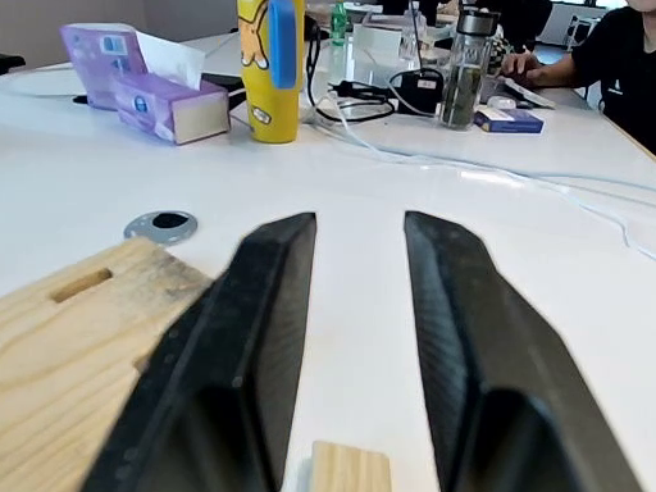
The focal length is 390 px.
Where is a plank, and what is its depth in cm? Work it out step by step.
Pixel: (347, 473)
Edge pixels: (313, 470), (390, 470)
Span in the image = 390 − 313 = 77 px
True span ≈ 3.4 cm
Depth = focal length × true span / span in the image = 390 × 3.4 / 77 = 17.2 cm
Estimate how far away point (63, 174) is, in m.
0.41
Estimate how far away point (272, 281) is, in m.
0.07
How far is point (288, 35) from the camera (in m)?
0.43
